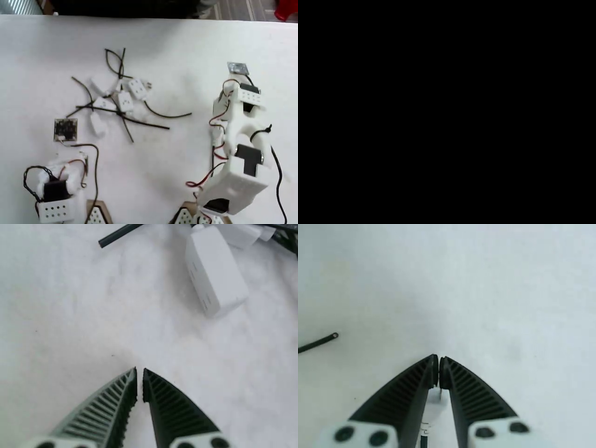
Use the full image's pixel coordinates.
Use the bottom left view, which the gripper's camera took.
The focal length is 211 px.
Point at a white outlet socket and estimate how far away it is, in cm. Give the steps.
Position in the image: (215, 270)
Opposite edges: (190, 278), (234, 258)
Size in pixels = √((234 − 190)² + (278 − 258)²) = 48 px
True size ≈ 3.1 cm
Depth = focal length × true size ÷ size in pixels = 211 × 3.1 ÷ 48 = 13.6 cm
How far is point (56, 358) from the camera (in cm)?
15.5
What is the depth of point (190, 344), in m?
0.154
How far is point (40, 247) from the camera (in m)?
0.159
